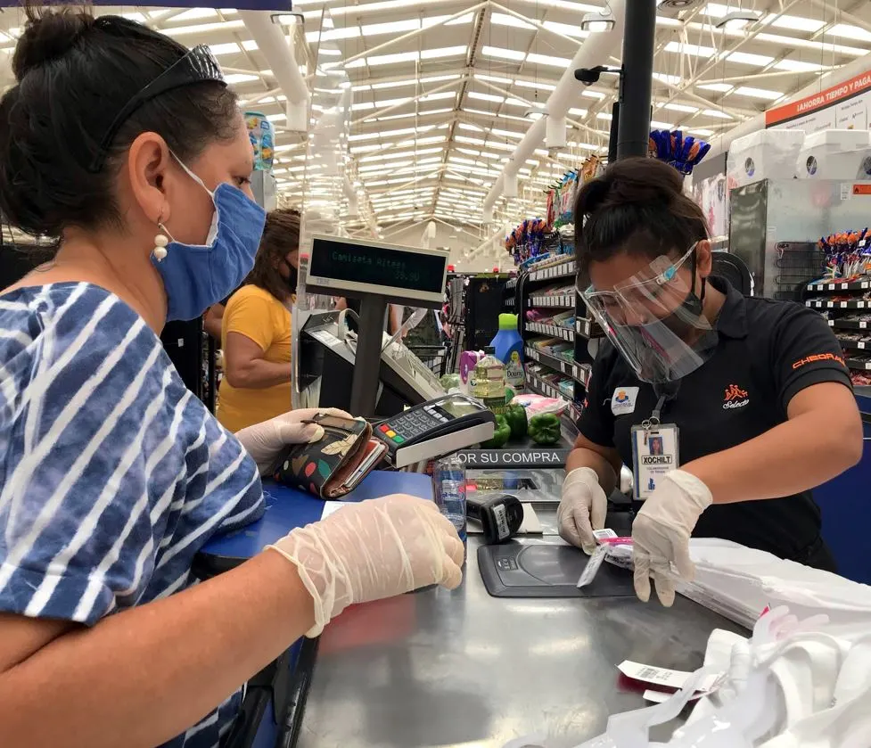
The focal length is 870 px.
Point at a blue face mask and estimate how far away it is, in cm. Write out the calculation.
Pixel: (212, 258)
Edge pixels: (171, 320), (248, 197)
Size in the image = √((248 − 171)² + (320 − 197)²) = 145 px
Physical size ≈ 14.6 cm
Distance from the camera = focal length × physical size / size in the image = 870 × 14.6 / 145 = 87.6 cm
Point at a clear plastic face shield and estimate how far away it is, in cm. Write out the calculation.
Pixel: (657, 319)
Edge pixels: (628, 278), (693, 371)
Size in the image = √((693 − 628)² + (371 − 278)²) = 113 px
Physical size ≈ 16.3 cm
Distance from the camera = focal length × physical size / size in the image = 870 × 16.3 / 113 = 125.5 cm
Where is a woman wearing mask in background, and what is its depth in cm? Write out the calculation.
Pixel: (698, 390)
Edge pixels: (623, 162), (755, 547)
Size in the image = √((755 − 623)² + (547 − 162)²) = 407 px
Physical size ≈ 57.9 cm
Distance from the camera = focal length × physical size / size in the image = 870 × 57.9 / 407 = 123.8 cm
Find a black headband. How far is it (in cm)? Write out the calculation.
Pixel: (160, 86)
Edge pixels: (88, 169), (211, 53)
Size in the image = √((211 − 88)² + (169 − 53)²) = 169 px
Physical size ≈ 15.6 cm
Distance from the camera = focal length × physical size / size in the image = 870 × 15.6 / 169 = 80.3 cm
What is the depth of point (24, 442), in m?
0.624
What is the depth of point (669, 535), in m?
0.990
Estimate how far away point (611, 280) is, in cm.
124.5
